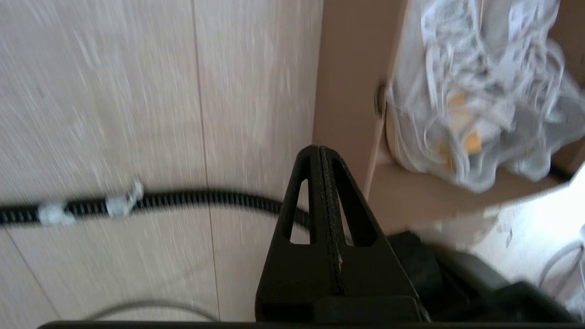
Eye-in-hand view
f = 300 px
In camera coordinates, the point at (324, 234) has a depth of 0.084 metres.
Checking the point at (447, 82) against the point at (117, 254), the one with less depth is the point at (447, 82).
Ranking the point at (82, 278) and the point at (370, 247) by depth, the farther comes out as the point at (82, 278).
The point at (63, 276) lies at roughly 0.329 metres from the camera.
